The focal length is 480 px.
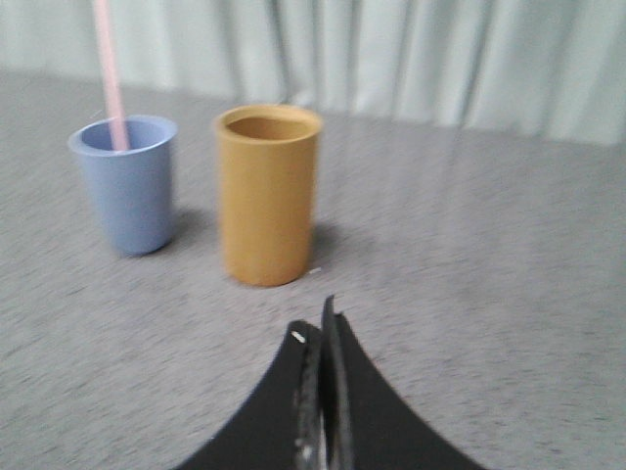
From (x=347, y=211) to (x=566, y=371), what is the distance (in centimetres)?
25.4

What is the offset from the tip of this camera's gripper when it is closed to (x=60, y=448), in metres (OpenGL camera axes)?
(-0.147, -0.098, -0.164)

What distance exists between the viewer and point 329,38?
71.8 centimetres

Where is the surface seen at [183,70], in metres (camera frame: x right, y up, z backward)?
(-0.212, 0.258, -0.812)

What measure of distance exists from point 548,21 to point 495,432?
545mm

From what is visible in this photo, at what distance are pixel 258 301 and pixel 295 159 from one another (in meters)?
0.122

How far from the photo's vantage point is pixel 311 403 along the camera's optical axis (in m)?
0.082

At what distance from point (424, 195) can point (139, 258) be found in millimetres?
318

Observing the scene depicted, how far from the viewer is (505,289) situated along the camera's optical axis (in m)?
0.416

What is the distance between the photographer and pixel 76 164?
0.595 meters

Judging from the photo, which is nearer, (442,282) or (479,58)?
(442,282)

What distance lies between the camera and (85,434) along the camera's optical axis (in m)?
0.289

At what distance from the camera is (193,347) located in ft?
1.146

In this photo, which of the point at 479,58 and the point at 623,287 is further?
the point at 479,58

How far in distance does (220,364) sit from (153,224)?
15.1 cm

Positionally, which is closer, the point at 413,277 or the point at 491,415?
the point at 491,415

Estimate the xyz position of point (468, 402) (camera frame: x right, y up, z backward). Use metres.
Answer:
(0.103, -0.116, -0.315)

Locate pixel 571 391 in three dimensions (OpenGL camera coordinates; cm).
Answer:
(17.6, -11.2, -32.6)

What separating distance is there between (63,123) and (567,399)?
2.294 ft

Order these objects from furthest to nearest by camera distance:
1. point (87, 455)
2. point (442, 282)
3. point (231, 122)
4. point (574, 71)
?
point (574, 71), point (442, 282), point (231, 122), point (87, 455)

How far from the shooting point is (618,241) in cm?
48.7

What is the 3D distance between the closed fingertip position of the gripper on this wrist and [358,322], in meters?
0.265

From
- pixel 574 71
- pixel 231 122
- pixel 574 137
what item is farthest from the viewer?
pixel 574 137

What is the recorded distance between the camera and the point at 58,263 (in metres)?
0.428

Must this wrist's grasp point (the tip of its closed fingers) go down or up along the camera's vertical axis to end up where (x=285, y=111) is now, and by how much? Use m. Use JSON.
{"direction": "up", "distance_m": 0.126}

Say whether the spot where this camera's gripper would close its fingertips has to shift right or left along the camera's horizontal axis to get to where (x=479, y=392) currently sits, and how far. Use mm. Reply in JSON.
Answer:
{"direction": "right", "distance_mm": 110}

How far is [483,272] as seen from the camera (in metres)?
0.435
